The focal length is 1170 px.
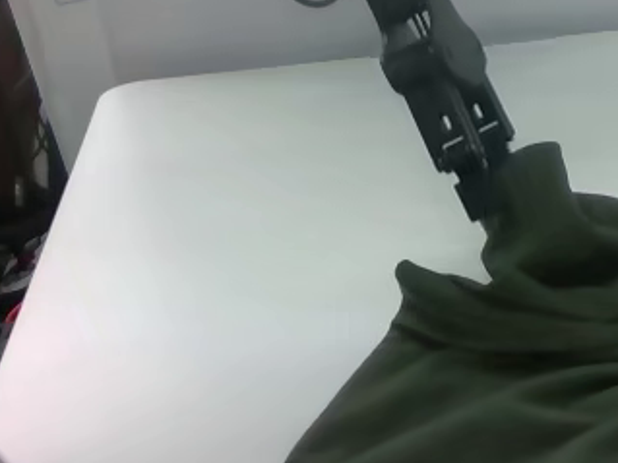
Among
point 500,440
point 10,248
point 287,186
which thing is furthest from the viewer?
point 10,248

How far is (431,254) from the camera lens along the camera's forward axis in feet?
1.800

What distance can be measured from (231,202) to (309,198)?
0.042 m

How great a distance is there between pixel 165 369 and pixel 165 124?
0.278m

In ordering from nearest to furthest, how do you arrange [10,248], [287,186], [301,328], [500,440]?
[500,440]
[301,328]
[287,186]
[10,248]

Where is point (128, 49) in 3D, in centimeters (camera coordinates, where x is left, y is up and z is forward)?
(12.3, 12.6, 83.0)

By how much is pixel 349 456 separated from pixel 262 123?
344 mm

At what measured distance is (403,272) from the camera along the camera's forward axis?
47.4cm

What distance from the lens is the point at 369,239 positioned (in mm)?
571

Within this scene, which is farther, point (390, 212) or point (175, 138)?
point (175, 138)

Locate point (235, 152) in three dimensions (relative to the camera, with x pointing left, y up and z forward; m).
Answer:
(0.042, 0.046, 0.688)

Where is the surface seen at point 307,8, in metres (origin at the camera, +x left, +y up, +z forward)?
(0.001, 0.154, 0.814)

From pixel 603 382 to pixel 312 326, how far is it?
13.2 centimetres

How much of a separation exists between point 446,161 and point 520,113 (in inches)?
8.29

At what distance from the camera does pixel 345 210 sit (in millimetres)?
602

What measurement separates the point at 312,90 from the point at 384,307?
285mm

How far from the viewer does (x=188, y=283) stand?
553mm

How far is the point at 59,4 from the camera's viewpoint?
5.377ft

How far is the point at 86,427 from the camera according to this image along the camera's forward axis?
18.23 inches

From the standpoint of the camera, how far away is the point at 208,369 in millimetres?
487

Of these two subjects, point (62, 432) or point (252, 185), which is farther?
point (252, 185)

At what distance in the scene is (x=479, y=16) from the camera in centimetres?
81.5

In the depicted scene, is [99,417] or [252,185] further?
[252,185]
